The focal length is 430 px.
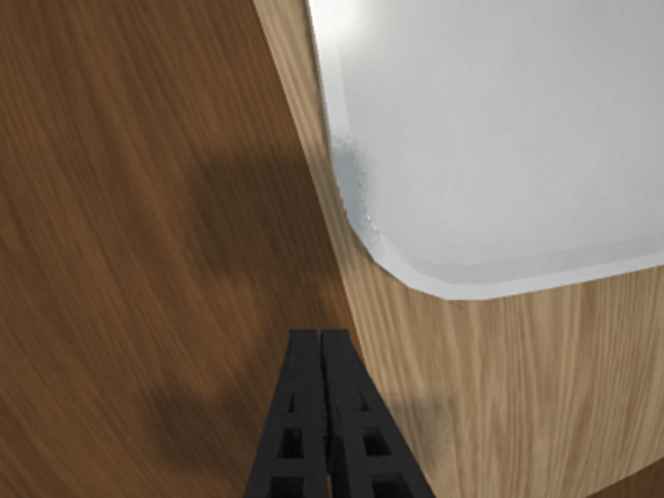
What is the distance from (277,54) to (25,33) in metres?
0.10

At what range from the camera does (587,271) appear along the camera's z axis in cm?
14.7

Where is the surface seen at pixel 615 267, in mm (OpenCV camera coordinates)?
(114, 7, 147)

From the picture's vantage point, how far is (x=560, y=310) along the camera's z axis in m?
0.18

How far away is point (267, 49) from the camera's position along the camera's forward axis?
0.445ft

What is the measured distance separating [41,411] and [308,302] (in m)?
0.16

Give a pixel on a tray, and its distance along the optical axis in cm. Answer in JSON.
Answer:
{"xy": [548, 63], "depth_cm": 13.9}

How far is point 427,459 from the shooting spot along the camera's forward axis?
0.20 metres

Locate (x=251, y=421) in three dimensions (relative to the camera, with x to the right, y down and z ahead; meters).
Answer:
(-0.036, 0.080, 0.186)

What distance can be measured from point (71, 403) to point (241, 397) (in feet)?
0.30

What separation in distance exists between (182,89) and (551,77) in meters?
0.14

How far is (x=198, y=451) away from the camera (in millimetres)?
192

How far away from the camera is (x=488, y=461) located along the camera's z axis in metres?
0.20

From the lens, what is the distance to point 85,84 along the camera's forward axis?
133 millimetres

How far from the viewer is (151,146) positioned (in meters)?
0.14
